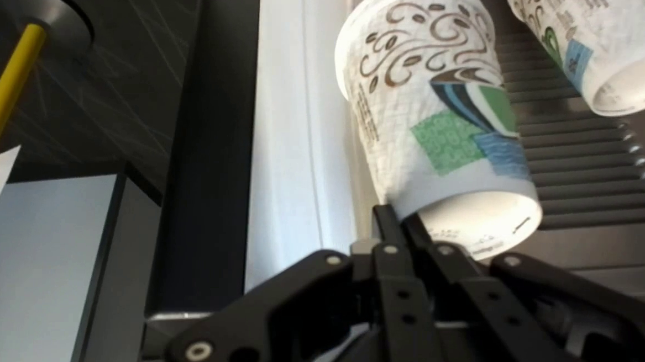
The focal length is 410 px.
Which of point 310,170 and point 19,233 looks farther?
point 19,233

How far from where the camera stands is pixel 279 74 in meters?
0.383

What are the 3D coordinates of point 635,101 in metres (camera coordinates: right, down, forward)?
(0.194, -0.049, 0.254)

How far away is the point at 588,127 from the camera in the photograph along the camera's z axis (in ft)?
1.127

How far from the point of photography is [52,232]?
7.164ft

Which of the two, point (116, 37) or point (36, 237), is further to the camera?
point (36, 237)

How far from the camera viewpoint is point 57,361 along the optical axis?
1.851 m

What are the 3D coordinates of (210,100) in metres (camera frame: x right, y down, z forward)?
(-0.104, -0.075, 0.377)

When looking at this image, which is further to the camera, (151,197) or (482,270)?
(151,197)

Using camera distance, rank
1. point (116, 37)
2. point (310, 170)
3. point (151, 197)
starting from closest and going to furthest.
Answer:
point (310, 170) → point (116, 37) → point (151, 197)

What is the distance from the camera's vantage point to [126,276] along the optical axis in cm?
228.7

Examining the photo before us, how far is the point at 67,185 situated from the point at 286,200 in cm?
247.8

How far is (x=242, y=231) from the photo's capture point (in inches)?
12.11

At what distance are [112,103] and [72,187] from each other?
28.86 inches

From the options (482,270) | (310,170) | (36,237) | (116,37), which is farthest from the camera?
(36,237)

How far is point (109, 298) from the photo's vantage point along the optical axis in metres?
2.138

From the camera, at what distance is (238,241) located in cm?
30.4

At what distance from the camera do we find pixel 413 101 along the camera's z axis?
16.6 cm

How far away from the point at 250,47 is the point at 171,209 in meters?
0.183

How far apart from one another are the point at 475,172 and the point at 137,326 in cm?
266.7

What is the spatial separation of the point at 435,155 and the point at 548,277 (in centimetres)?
5.9

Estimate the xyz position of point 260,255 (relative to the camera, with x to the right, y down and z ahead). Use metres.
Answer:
(-0.046, 0.055, 0.296)

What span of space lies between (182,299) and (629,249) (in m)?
0.322
